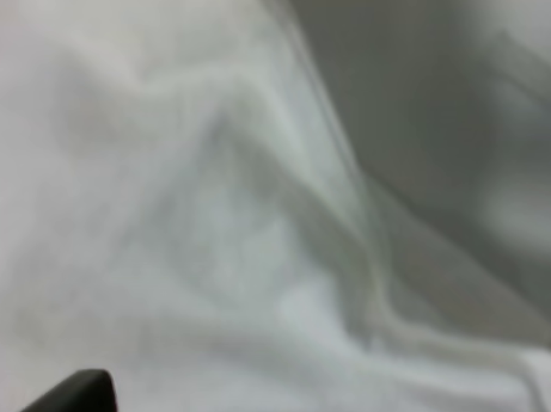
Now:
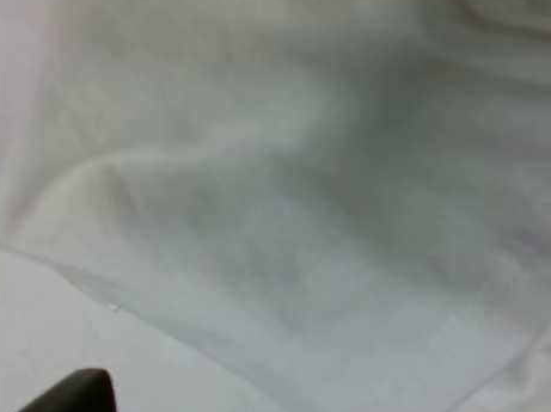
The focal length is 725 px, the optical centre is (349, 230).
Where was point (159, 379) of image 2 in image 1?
out of view
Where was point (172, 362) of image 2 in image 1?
out of view
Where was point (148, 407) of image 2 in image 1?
out of view
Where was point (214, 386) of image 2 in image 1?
out of view
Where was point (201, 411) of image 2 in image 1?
out of view
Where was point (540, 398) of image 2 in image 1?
out of view
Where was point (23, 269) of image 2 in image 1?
out of view
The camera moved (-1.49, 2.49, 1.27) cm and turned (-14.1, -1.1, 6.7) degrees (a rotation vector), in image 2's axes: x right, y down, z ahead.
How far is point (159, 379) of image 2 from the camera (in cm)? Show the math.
In image 1: out of view, so can't triangulate
Depth by eye ≈ 27.9 cm
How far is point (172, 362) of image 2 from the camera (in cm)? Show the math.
In image 1: out of view, so can't triangulate
Depth by eye ≈ 27.6 cm
